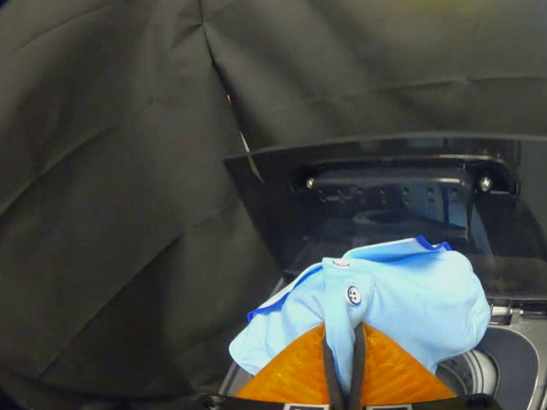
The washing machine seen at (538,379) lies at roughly 139 millimeters from the camera.
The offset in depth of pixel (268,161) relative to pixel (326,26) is -291 millimeters.
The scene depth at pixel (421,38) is 504 millimeters.
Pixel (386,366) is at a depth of 88 millimeters.
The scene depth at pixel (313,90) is 672 millimeters.
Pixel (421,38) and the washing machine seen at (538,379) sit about 755 millimeters from each other.
